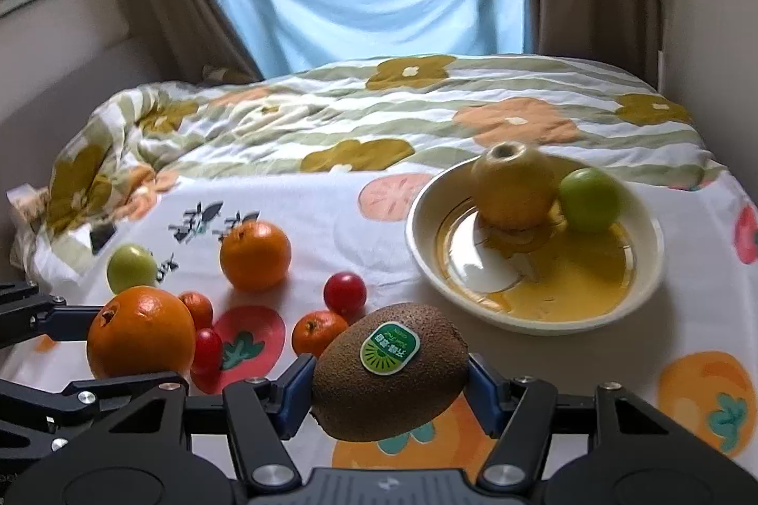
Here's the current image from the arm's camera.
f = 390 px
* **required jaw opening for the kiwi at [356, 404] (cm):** 5
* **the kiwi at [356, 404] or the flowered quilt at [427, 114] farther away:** flowered quilt
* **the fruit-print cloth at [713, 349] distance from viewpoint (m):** 0.20
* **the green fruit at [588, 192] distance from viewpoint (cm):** 27
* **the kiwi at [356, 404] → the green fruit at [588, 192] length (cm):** 25
